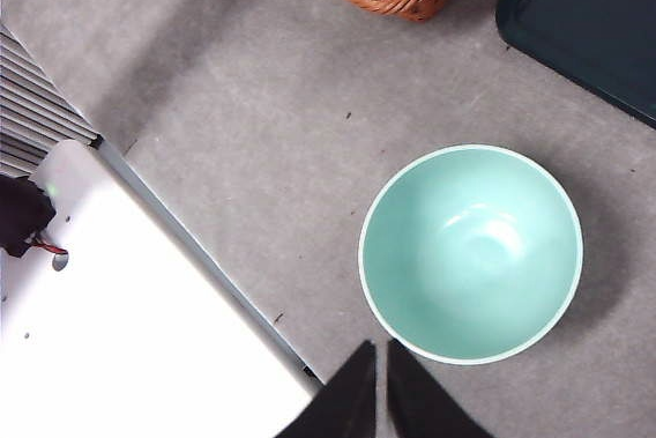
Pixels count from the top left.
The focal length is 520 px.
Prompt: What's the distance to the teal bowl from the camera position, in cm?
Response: 33.4 cm

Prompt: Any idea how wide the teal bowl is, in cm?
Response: 11.9 cm

